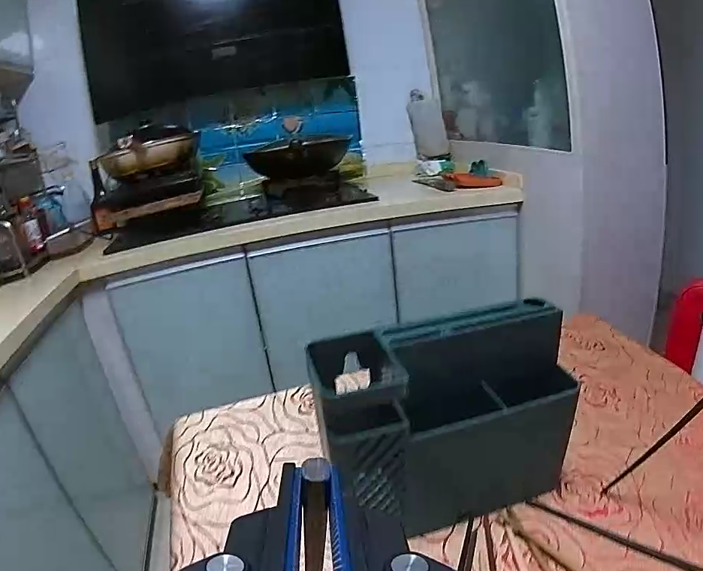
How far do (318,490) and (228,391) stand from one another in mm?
1178

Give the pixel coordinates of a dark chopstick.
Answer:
[313,557]

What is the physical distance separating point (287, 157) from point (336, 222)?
238 mm

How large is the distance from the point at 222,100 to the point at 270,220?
0.640m

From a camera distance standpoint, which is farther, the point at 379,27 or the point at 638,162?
the point at 379,27

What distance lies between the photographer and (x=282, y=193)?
54.27 inches

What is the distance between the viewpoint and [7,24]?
1028mm

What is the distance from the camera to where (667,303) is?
2106 millimetres

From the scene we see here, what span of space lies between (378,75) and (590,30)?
34.30 inches

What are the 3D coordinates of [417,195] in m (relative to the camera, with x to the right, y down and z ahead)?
(0.177, -0.244, 1.225)

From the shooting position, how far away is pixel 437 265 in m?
1.229

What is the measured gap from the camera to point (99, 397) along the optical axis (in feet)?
3.341

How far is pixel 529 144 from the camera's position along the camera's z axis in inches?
44.96

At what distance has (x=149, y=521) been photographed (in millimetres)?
1110

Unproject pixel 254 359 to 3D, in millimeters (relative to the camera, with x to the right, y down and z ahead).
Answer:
(-255, 194, 1197)

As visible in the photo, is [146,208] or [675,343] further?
[146,208]

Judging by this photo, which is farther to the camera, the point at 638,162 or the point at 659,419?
the point at 638,162

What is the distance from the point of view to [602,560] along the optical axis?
0.936 ft

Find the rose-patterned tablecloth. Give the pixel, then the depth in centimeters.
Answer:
[686, 468], 35.8 centimeters
